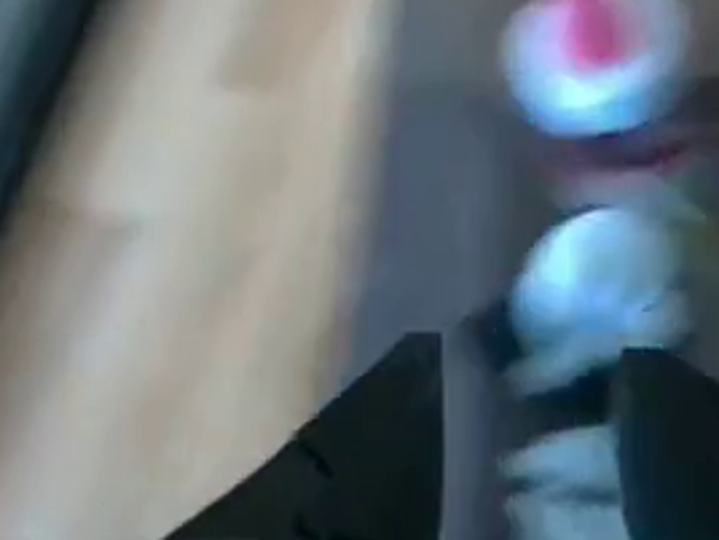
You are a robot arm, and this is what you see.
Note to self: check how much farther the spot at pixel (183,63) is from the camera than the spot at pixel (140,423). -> 5.6 cm
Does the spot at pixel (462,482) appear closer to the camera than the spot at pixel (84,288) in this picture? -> Yes
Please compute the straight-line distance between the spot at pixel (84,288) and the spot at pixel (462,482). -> 14.9 cm
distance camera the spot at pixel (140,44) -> 35.1 cm
